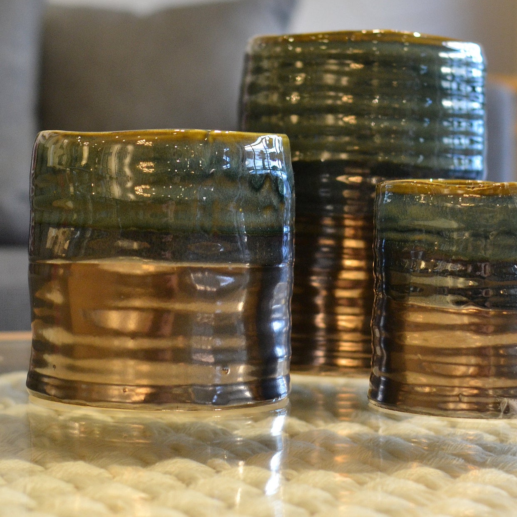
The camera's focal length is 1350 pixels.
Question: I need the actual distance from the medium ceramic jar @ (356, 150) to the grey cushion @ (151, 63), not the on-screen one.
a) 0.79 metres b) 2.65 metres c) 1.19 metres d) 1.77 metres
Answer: c

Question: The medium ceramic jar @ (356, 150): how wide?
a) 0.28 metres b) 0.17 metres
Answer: b

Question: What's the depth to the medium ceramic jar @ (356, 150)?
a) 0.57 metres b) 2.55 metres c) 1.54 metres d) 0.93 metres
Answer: d

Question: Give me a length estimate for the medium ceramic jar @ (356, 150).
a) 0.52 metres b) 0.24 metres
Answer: b

